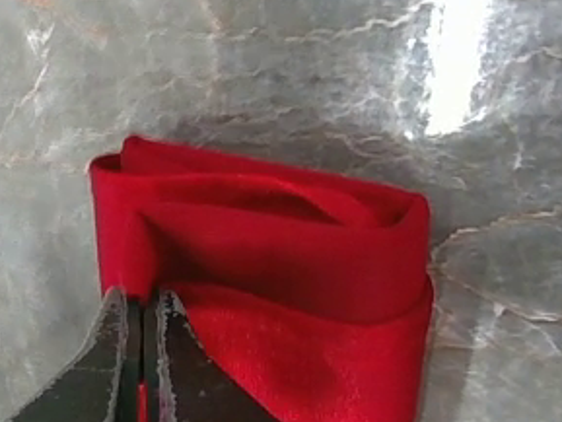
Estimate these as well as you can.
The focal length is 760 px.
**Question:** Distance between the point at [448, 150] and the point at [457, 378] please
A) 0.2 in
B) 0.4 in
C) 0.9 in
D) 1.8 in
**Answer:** D)

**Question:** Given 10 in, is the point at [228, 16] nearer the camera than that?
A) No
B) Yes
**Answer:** B)

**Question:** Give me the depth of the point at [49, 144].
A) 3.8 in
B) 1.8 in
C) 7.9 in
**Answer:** C)

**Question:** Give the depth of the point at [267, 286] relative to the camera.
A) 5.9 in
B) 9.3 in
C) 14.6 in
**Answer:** A)

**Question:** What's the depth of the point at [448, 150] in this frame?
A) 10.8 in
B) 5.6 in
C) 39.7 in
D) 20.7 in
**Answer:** B)

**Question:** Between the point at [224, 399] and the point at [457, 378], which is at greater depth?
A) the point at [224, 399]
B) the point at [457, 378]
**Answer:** B)

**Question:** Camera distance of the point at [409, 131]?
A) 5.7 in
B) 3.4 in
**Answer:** A)

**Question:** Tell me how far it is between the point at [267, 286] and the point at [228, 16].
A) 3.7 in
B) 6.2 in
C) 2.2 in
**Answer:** C)

